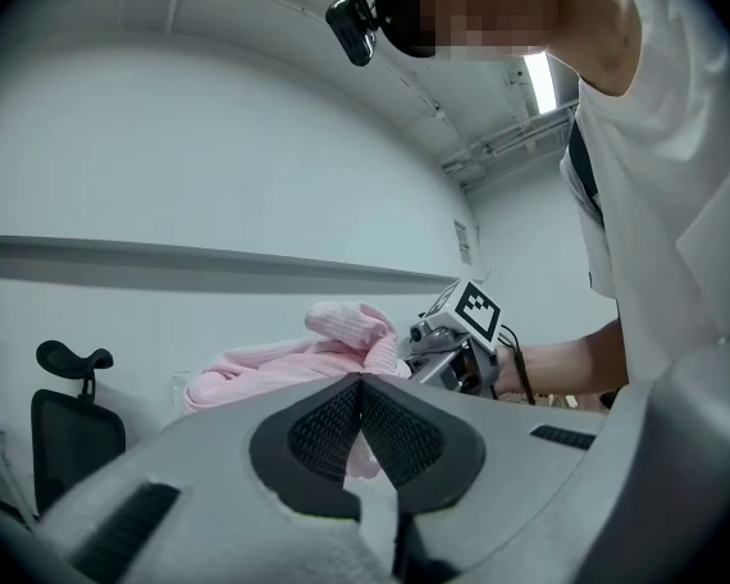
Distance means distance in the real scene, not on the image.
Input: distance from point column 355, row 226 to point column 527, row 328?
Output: 94.4 inches
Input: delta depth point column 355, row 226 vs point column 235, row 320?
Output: 12.6 inches
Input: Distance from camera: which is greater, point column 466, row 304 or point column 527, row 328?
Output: point column 527, row 328
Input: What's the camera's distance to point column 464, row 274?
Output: 76.8 inches
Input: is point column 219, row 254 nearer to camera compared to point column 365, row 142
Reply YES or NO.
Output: YES
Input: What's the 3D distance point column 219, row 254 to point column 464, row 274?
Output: 82.4 inches
